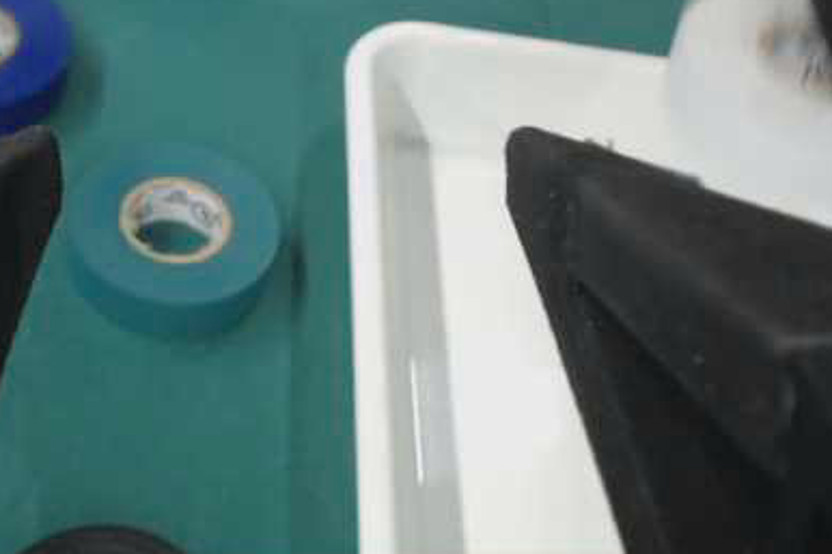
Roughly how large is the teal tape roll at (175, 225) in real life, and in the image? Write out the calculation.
Actual span ~ 6.7 cm
Opposite edges: (74, 240), (279, 240)
Apparent span = 279 - 74 = 205 px
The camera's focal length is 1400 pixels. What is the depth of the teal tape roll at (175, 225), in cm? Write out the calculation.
Depth = focal length * actual span / apparent span = 1400 * 6.7 / 205 = 45.8 cm
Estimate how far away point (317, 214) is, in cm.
49.7
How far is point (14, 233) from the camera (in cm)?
13.7
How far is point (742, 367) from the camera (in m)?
0.09
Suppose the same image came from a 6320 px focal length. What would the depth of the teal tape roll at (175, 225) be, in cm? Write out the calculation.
Depth = focal length * actual span / apparent span = 6320 * 6.7 / 205 = 206.6 cm
